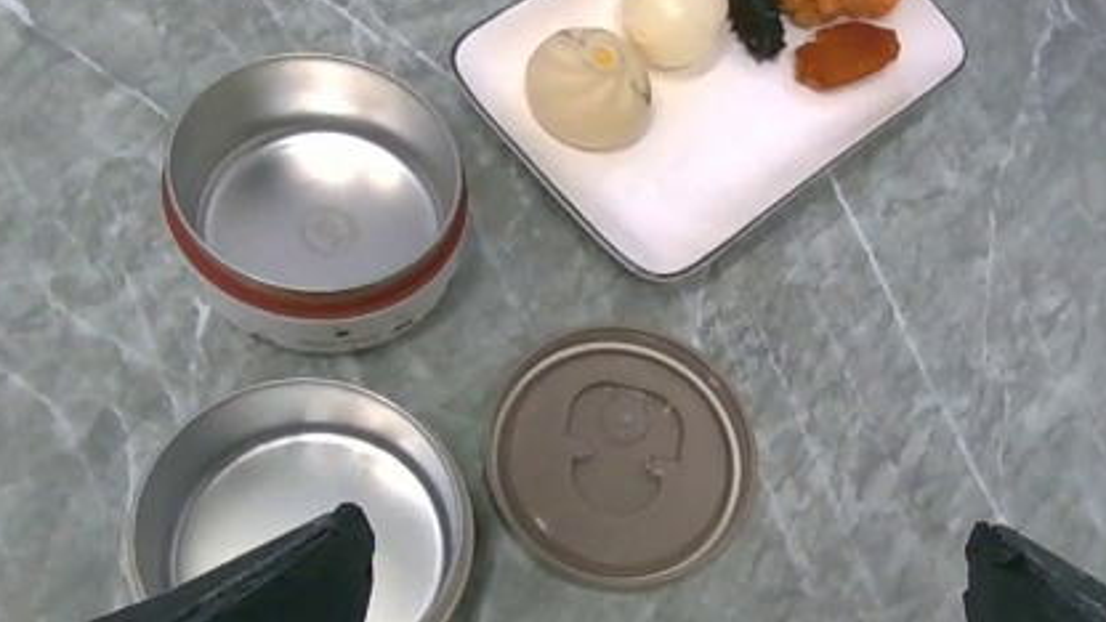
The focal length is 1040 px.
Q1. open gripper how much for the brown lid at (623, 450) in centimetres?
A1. 11.6 cm

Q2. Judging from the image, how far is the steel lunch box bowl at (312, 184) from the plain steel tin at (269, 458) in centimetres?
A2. 12.6 cm

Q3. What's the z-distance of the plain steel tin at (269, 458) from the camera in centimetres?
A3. 40.3 cm

